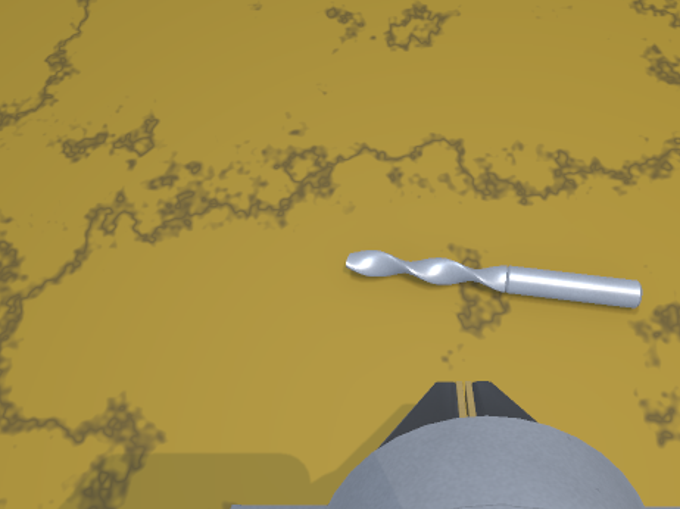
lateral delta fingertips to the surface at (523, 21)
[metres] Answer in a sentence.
To line the gripper up with the surface at (523, 21), it needs to move 0.038 metres right.
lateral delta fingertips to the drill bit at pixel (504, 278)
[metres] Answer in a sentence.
To line the gripper up with the drill bit at pixel (504, 278), it needs to move 0.019 metres right.
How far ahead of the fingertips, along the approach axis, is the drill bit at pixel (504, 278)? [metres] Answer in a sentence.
In the gripper's forward direction, the gap from the tips to the drill bit at pixel (504, 278) measures 0.063 metres.
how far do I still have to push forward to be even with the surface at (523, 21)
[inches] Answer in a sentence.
The forward offset of the surface at (523, 21) from the gripper's fingertips along the approach axis is 6.4 inches.
